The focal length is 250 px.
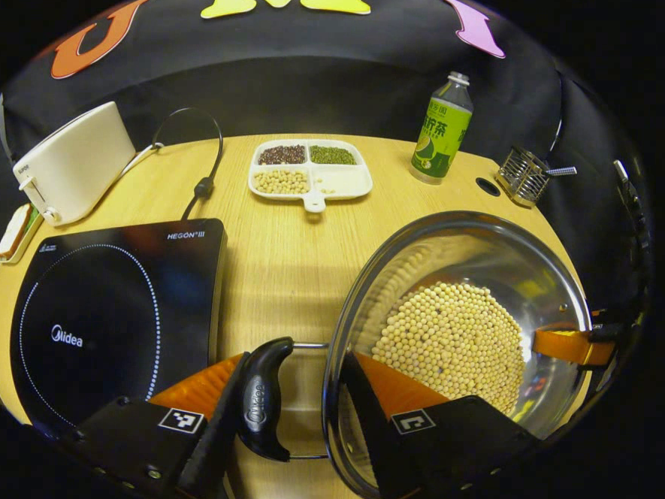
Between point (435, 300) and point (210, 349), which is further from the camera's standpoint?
point (435, 300)

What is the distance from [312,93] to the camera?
402mm

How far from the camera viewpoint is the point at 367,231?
0.826 ft

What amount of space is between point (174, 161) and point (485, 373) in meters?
0.520

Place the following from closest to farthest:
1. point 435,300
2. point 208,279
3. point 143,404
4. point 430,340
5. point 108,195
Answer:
point 143,404, point 208,279, point 430,340, point 435,300, point 108,195

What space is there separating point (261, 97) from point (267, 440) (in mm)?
562

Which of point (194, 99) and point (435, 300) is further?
point (194, 99)

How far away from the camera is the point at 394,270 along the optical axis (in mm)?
163

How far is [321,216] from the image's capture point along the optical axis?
10.11 inches

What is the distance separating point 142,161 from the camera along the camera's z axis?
314 millimetres

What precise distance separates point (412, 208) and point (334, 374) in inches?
9.54

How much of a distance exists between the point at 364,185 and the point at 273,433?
28.3cm

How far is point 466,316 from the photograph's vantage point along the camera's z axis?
7.44 inches

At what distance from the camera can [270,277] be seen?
20.3 cm

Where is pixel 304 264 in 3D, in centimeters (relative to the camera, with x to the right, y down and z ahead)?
(-2.5, 1.5, 21.6)

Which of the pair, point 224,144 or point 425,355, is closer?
point 425,355

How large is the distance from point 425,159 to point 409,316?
247 millimetres

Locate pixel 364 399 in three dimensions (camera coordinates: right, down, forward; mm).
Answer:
(17, 80, 93)

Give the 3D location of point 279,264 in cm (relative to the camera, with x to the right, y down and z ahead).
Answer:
(-4.7, 1.5, 21.3)

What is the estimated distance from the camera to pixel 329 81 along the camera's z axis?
0.384 metres

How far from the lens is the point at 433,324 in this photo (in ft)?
0.594

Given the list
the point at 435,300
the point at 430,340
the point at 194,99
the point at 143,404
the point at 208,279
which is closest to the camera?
the point at 143,404

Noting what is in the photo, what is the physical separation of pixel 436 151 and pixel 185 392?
37.5cm
